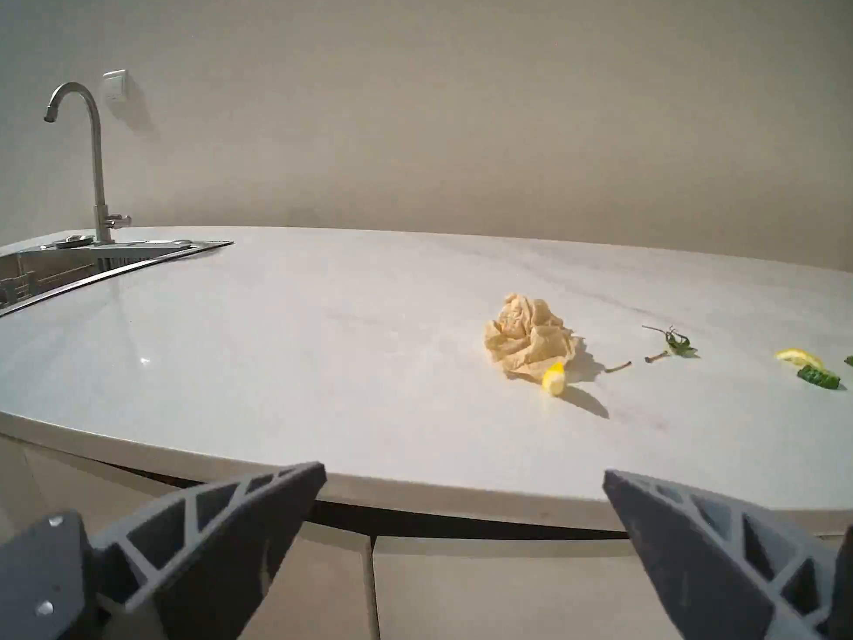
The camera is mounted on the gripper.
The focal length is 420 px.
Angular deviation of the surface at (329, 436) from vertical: 90°
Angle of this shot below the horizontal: 18°
